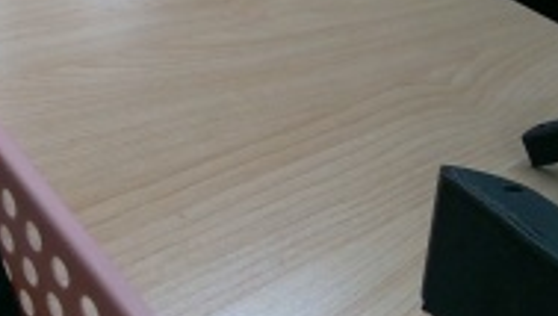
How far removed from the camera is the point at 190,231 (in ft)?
0.950

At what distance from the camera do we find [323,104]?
0.401 meters

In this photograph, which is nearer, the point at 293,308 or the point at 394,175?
the point at 293,308

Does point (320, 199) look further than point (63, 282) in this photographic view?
Yes

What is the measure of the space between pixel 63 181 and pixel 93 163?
20 mm

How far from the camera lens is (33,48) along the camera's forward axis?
365 millimetres

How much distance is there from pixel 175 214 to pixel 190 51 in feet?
0.479

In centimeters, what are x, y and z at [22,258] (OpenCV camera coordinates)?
(-7.9, 3.1, 18.6)

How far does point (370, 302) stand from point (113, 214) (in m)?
0.119

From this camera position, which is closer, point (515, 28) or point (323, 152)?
point (323, 152)

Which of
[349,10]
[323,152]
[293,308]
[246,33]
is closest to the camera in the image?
[293,308]

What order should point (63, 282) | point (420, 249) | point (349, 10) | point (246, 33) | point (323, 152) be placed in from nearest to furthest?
point (63, 282) < point (420, 249) < point (323, 152) < point (246, 33) < point (349, 10)

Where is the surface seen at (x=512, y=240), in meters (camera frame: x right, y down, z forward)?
(0.028, 0.010, 0.087)

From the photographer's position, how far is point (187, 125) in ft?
1.141

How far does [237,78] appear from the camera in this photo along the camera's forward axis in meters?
0.397

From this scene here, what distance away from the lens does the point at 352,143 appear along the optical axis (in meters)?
0.378

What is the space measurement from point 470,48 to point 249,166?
0.250 m

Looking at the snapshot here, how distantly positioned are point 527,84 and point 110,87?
11.72 inches

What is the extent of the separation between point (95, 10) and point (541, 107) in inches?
12.01

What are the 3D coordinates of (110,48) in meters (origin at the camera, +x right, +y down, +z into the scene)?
(-0.105, -0.068, 0.387)

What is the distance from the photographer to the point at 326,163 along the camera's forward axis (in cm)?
35.5

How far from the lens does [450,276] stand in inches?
3.97

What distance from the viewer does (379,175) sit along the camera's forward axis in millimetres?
360
